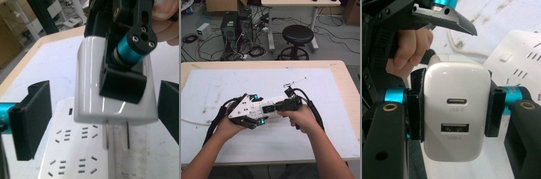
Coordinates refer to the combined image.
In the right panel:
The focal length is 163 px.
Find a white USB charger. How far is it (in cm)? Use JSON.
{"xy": [454, 112], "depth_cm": 8.9}
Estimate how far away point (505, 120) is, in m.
0.204
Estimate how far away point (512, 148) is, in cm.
7.5
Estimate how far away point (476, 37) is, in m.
0.332
